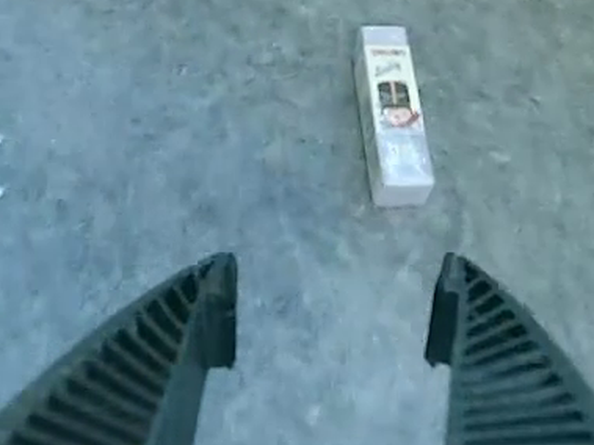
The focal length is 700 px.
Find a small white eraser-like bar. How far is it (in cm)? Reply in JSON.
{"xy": [394, 137], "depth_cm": 22.2}
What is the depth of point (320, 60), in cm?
25.1
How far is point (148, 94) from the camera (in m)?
0.237
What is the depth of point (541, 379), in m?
0.095
